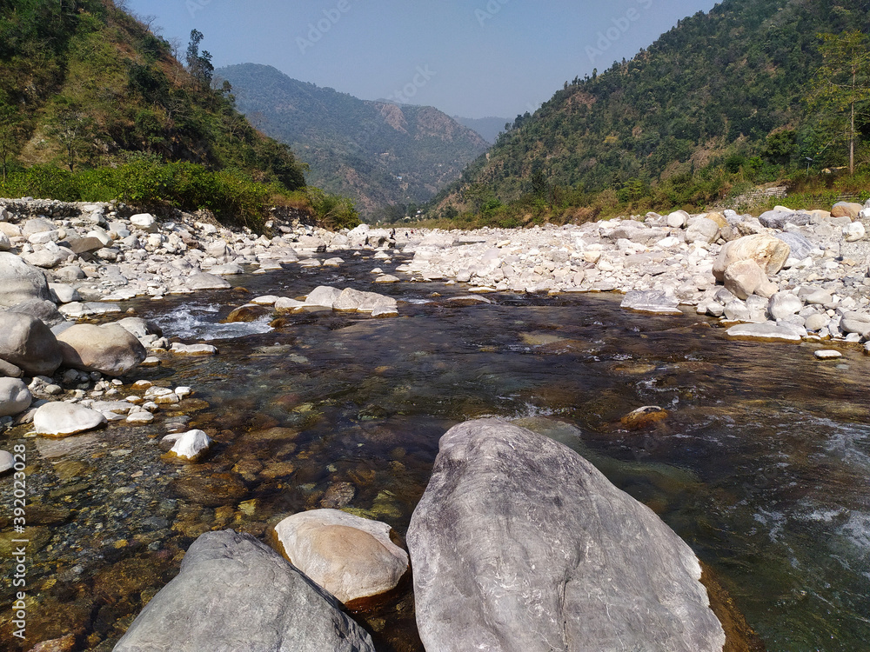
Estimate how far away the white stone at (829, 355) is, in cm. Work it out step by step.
Endpoints: (813, 355), (842, 355)
Physical size ~ 38.9 cm
Size in the image = 842 - 813 = 29 px
Focal length ~ 470 px
Depth = focal length * physical size / size in the image = 470 * 38.9 / 29 = 630.4 cm
